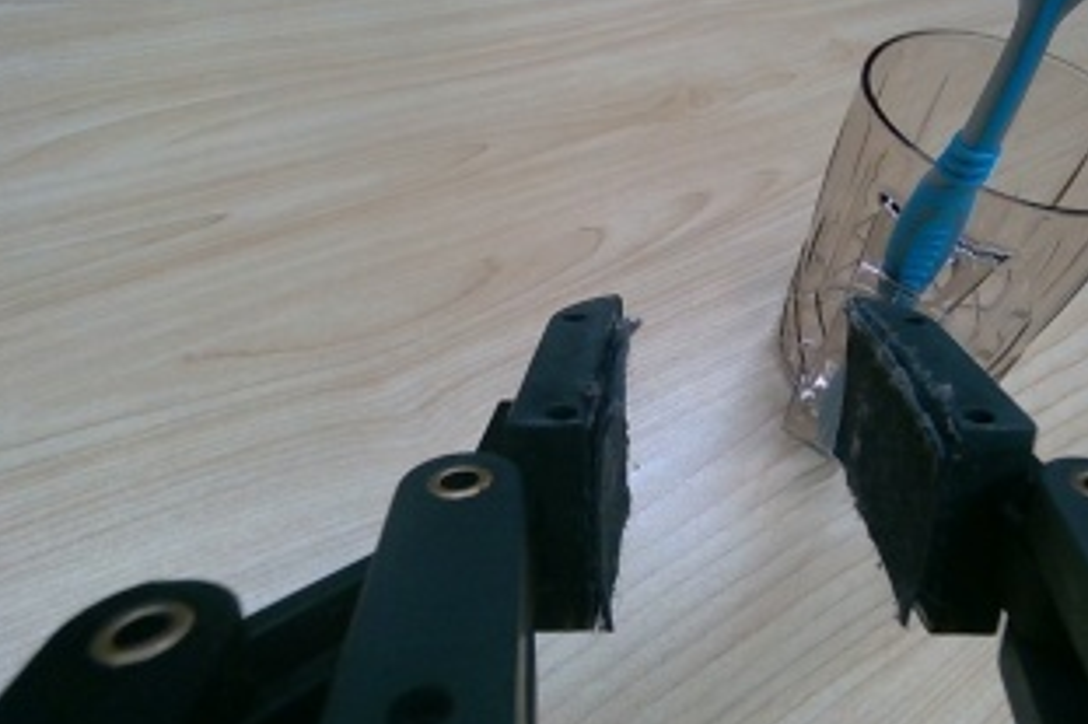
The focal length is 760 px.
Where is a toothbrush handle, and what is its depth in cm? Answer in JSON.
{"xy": [935, 208], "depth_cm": 14.4}
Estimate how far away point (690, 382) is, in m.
0.245
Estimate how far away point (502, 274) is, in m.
0.263
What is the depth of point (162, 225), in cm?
25.5
